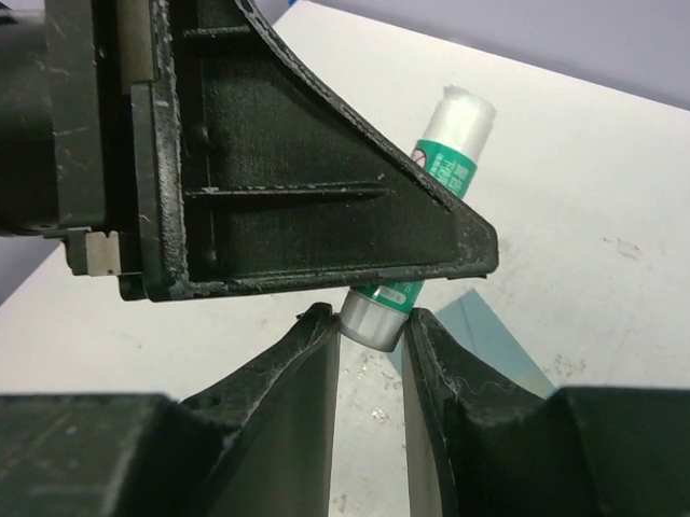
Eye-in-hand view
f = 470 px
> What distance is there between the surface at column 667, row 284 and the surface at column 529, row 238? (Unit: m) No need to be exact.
~0.14 m
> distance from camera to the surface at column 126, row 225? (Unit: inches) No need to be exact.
~4 in
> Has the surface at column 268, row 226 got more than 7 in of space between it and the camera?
No
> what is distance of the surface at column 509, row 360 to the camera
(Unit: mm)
~426 mm
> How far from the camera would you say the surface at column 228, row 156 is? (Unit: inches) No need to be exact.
~5 in
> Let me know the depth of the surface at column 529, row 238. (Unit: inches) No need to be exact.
~19 in
